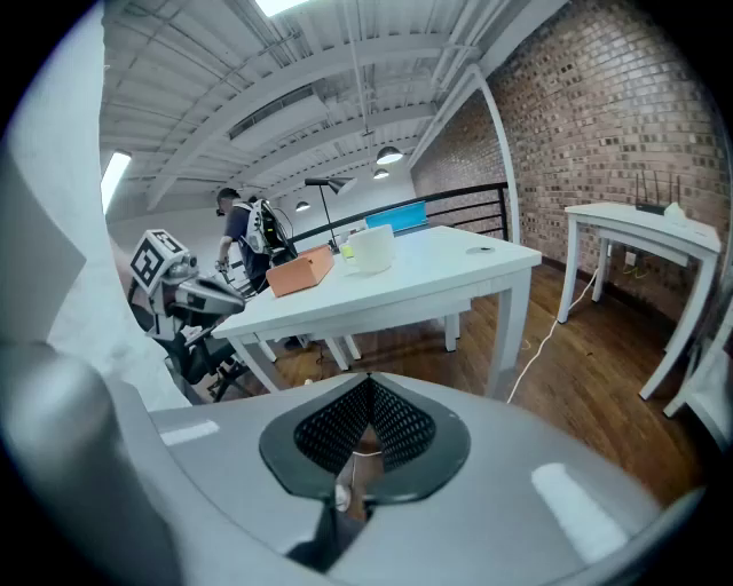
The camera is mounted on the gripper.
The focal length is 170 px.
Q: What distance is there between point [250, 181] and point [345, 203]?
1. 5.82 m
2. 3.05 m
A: 2
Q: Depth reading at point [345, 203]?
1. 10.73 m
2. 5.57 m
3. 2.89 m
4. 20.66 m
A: 2
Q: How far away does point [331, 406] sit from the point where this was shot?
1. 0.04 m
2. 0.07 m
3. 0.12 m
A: 2
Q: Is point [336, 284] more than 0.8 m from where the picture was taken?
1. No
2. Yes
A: 1
